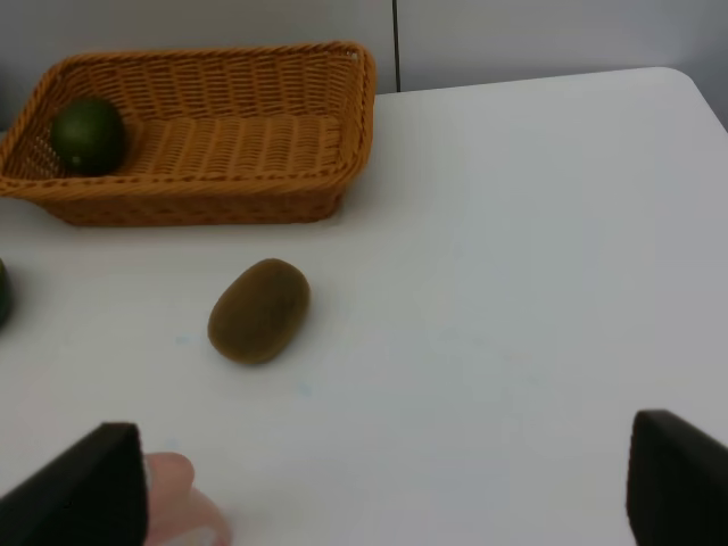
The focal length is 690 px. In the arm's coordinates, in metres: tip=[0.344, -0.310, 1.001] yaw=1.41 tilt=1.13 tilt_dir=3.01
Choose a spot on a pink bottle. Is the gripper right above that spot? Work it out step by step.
Pink bottle: pixel (185, 518)
Where the gripper would land: below the picture
Error right in the picture ~ -0.098 m
Error up in the picture ~ 0.088 m
Picture right, in the arm's axes = (cos(yaw), sin(yaw)) = (cos(1.41), sin(1.41)) = (0.160, 0.987)
Picture up, in the arm's axes = (-sin(yaw), cos(yaw)) = (-0.987, 0.160)
Move = error right * picture right + error up * picture up = -0.098 * (0.160, 0.987) + 0.088 * (-0.987, 0.160) = (-0.103, -0.083) m
Goal = tip + move = (0.344, -0.310) + (-0.103, -0.083) = (0.241, -0.393) m
Length of the move = sqrt((-0.103)**2 + (-0.083)**2) = 0.132 m
Lined up (within 0.02 m)? 0.132 >= 0.02, so no
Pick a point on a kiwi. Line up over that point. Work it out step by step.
Kiwi: pixel (258, 313)
Where the gripper would land: below the picture
Error right in the picture ~ -0.077 m
Error up in the picture ~ 0.229 m
Picture right, in the arm's axes = (cos(yaw), sin(yaw)) = (cos(1.41), sin(1.41)) = (0.160, 0.987)
Picture up, in the arm's axes = (-sin(yaw), cos(yaw)) = (-0.987, 0.160)
Move = error right * picture right + error up * picture up = -0.077 * (0.160, 0.987) + 0.229 * (-0.987, 0.160) = (-0.238, -0.039) m
Goal = tip + move = (0.344, -0.310) + (-0.238, -0.039) = (0.106, -0.349) m
Length of the move = sqrt((-0.238)**2 + (-0.039)**2) = 0.241 m
Lined up before the move (within 0.02 m)? 0.241 >= 0.02, so no
